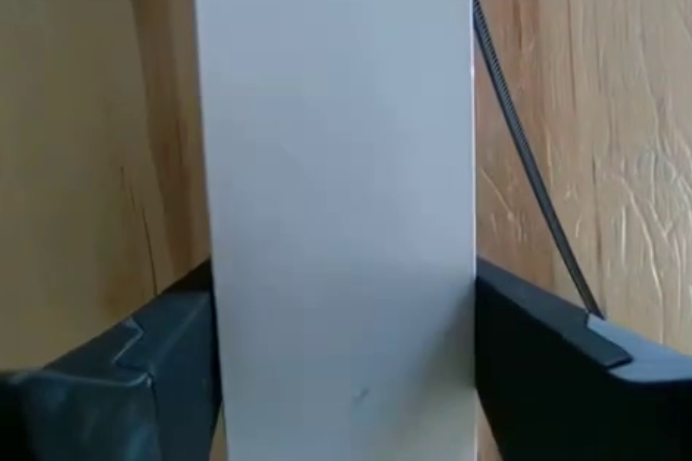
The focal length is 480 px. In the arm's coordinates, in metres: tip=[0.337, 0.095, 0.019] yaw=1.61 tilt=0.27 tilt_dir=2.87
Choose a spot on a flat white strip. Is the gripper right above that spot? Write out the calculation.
Flat white strip: at (339, 152)
Where the gripper would land: (350, 279)
Gap right in the image: about -0.007 m
Gap up in the image: about 0.028 m
Image right, in the arm's axes = (cos(yaw), sin(yaw)) = (cos(1.61), sin(1.61)) = (-0.039, 0.999)
Image up, in the arm's axes = (-sin(yaw), cos(yaw)) = (-0.999, -0.039)
Move = gap right * image right + gap up * image up = -0.007 * (-0.039, 0.999) + 0.028 * (-0.999, -0.039) = (-0.028, -0.008) m
New position = tip + move = (0.337, 0.095) + (-0.028, -0.008) = (0.309, 0.087) m
Distance to move = sqrt((-0.028)^2 + (-0.008)^2) = 0.029 m
Lined up (within 0.02 m)? 0.029 >= 0.02, so no
